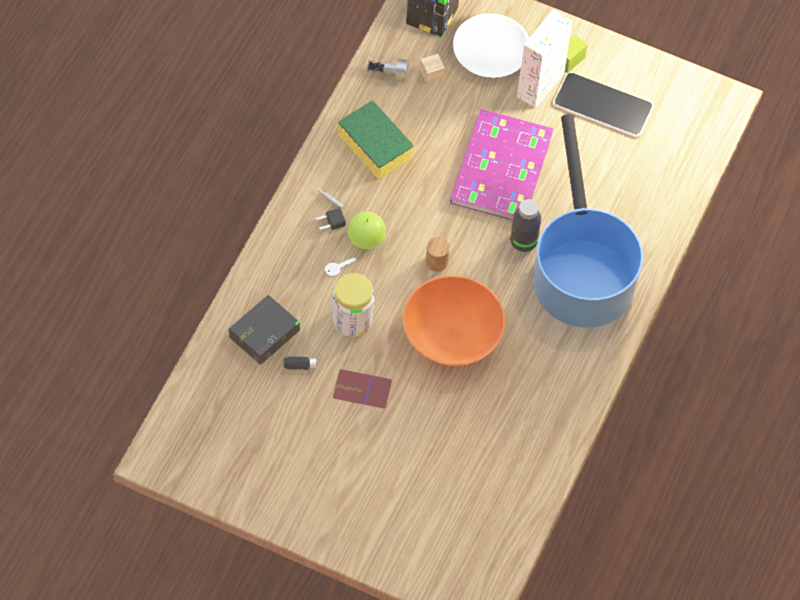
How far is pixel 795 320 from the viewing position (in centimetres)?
562.9

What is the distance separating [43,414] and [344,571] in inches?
45.69

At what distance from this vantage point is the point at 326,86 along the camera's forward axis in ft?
19.20

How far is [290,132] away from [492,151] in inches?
40.15

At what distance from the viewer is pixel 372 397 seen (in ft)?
15.19

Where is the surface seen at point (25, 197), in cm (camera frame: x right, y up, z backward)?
(-73.0, 20.0, -569.5)

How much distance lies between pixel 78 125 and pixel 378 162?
1.16 m

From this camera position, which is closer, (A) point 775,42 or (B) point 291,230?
(B) point 291,230

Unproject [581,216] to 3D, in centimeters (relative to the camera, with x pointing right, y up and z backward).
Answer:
(29.3, 13.5, -472.2)

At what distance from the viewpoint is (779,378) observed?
5.56 meters

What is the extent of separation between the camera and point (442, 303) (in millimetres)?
4705

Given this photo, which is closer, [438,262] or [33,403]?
[438,262]

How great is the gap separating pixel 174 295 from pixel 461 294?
3.421ft

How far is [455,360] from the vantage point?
4.66 metres

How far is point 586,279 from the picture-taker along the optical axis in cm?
474.8

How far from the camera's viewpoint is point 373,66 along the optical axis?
4914 millimetres

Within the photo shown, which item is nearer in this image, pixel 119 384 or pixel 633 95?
pixel 633 95
